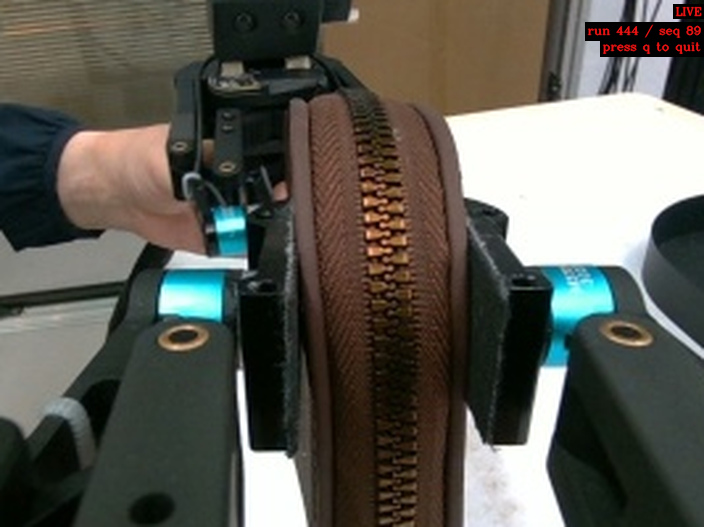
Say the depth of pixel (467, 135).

About 59.3 centimetres.

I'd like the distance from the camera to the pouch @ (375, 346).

About 9.4 centimetres.

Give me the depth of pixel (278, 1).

About 20.8 centimetres.

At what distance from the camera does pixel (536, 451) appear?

About 24.9 centimetres.

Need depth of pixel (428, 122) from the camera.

About 10.2 centimetres.

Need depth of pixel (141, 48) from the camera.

About 139.6 centimetres.

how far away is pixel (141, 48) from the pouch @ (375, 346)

About 150.4 centimetres.

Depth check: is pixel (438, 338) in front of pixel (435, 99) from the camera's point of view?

Yes.

